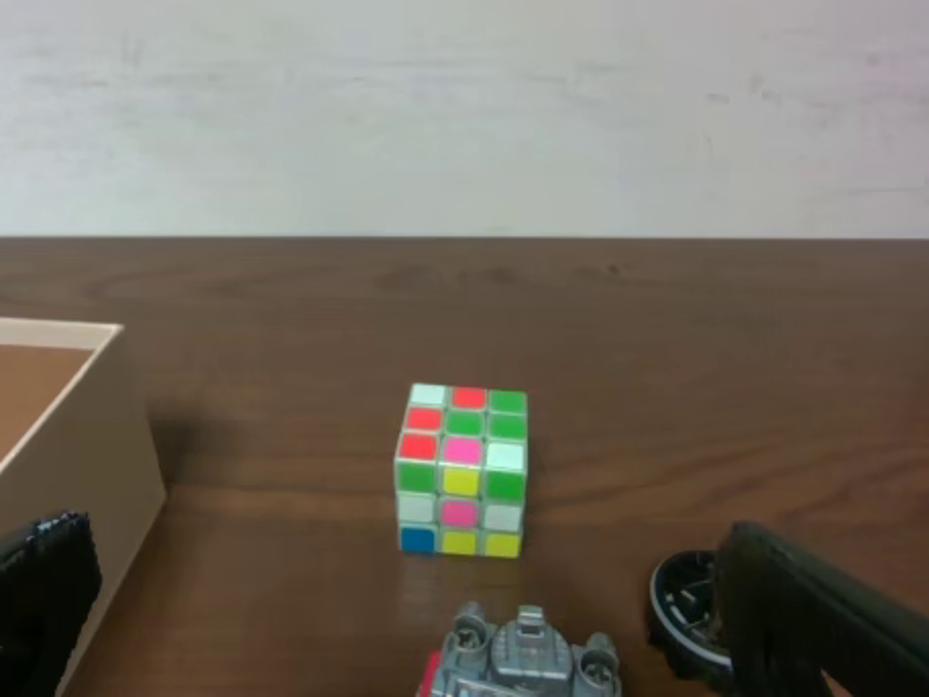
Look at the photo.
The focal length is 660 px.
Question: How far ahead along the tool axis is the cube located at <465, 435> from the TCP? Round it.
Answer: 0.17 metres.

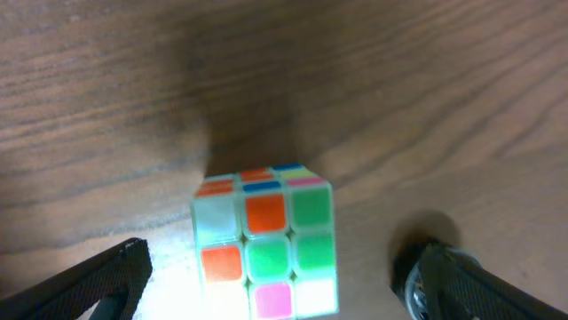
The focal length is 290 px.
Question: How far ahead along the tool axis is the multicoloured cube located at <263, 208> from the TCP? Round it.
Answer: 0.02 metres.

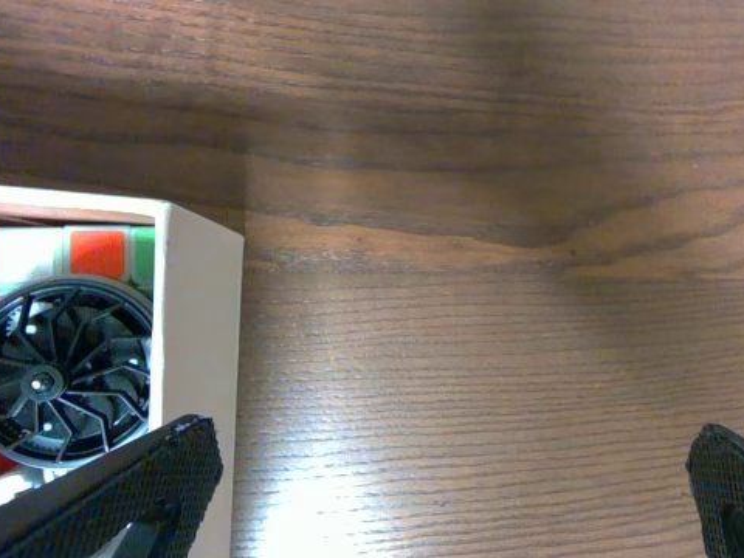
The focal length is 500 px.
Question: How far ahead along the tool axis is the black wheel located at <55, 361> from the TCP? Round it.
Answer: 0.04 metres.

